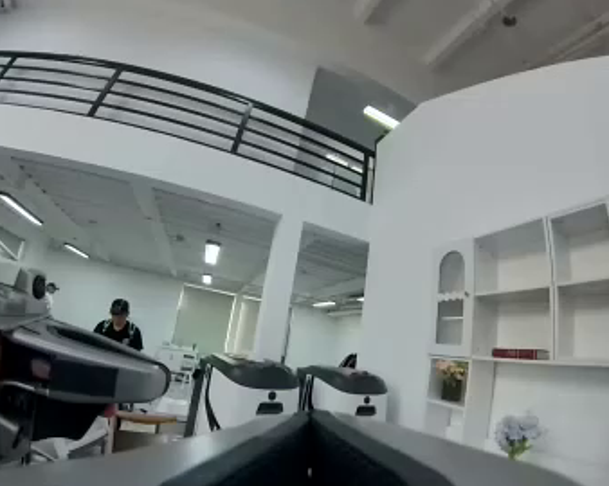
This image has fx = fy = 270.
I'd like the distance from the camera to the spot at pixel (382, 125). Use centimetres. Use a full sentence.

The camera sees the spot at pixel (382, 125) at a depth of 406.8 centimetres.

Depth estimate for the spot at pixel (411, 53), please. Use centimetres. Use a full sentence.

The camera is separated from the spot at pixel (411, 53) by 377.0 centimetres.

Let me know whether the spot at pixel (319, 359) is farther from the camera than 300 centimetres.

yes

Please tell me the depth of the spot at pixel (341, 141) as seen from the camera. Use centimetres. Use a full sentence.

From the viewpoint of this photo, the spot at pixel (341, 141) is 336.9 centimetres away.

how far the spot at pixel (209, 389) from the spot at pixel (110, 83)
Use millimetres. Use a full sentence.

The actual distance between the spot at pixel (209, 389) and the spot at pixel (110, 83) is close to 3260 millimetres.

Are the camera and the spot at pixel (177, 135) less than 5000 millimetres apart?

yes

